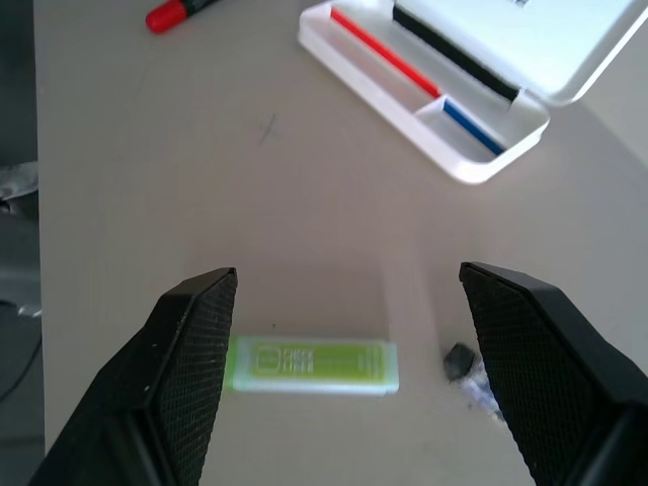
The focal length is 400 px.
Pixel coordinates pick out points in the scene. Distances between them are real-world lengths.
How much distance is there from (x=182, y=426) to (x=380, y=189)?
0.214 m

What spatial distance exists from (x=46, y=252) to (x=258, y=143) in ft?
0.491

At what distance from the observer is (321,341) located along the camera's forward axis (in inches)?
7.72

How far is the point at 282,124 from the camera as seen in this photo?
288 millimetres

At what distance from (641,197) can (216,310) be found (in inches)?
11.67

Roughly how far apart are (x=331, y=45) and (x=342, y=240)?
185 millimetres

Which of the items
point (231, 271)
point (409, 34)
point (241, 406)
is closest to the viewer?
point (231, 271)

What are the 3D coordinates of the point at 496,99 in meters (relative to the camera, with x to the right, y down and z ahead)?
(0.136, -0.108, 0.303)

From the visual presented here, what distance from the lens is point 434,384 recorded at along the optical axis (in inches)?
7.93

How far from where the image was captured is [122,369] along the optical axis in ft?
0.207

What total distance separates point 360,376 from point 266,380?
0.144ft

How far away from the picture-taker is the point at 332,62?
0.305m

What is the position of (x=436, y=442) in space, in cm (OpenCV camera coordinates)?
(5.6, 9.6, 18.7)

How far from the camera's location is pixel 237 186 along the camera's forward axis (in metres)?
0.262

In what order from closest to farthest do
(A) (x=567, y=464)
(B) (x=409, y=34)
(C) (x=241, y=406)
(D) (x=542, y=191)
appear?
1. (A) (x=567, y=464)
2. (C) (x=241, y=406)
3. (D) (x=542, y=191)
4. (B) (x=409, y=34)

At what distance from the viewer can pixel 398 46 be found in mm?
331

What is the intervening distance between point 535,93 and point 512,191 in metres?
0.079

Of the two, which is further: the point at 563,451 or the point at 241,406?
the point at 241,406

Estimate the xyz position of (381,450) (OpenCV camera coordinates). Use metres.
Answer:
(0.030, 0.098, 0.186)

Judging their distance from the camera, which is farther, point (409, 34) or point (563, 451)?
point (409, 34)

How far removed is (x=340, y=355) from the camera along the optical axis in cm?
19.2

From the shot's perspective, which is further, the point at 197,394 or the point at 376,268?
the point at 376,268

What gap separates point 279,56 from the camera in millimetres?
324
